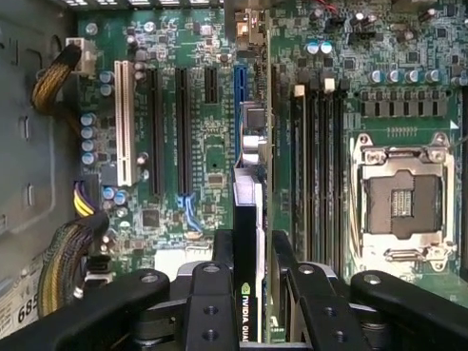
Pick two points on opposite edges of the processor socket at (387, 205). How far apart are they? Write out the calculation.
True size ≈ 7.5 cm
Opposite edges: (350, 206), (453, 205)
Size in the image = √((453 − 350)² + (206 − 205)²) = 103 px
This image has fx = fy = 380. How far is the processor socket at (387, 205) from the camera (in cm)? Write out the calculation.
Depth = focal length × true size ÷ size in the image = 380 × 7.5 ÷ 103 = 27.7 cm
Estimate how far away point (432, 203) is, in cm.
26.8
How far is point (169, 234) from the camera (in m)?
0.27
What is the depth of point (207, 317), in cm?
8.4
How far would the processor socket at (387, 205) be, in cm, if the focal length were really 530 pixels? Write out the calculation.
Depth = focal length × true size ÷ size in the image = 530 × 7.5 ÷ 103 = 38.6 cm
